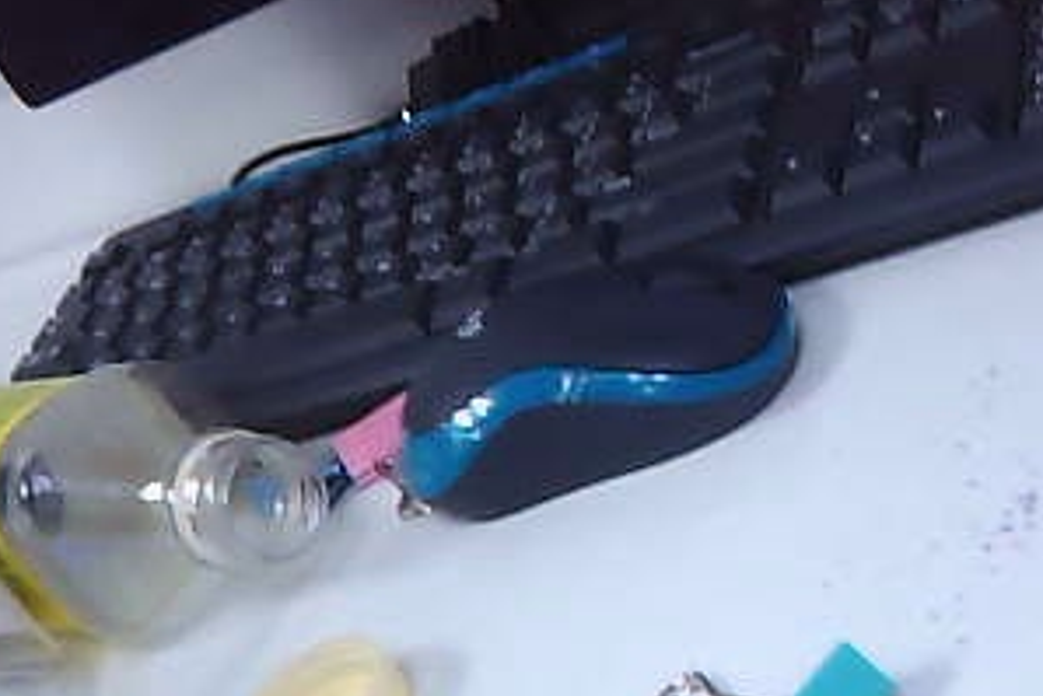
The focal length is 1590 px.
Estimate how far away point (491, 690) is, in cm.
31.5
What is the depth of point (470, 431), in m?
0.349
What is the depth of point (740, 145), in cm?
40.6
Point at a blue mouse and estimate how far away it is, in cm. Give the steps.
Pixel: (586, 379)
Edge pixels: (405, 440), (788, 307)
Span in pixels = √((788 − 405)² + (440 − 307)²) = 405 px
True span ≈ 9.2 cm
Depth = focal length × true span ÷ span in pixels = 1590 × 9.2 ÷ 405 = 36.1 cm
